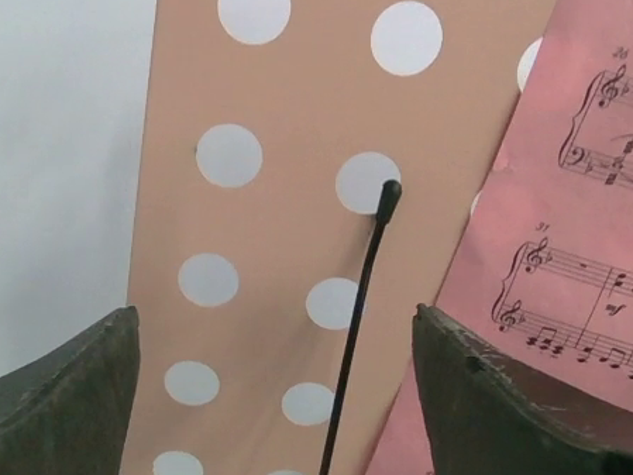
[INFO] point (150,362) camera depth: 21.3 cm
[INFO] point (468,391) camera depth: 10.8 cm
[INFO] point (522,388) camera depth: 9.6 cm
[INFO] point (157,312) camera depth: 20.5 cm
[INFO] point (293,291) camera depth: 20.3 cm
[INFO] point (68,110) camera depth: 39.1 cm
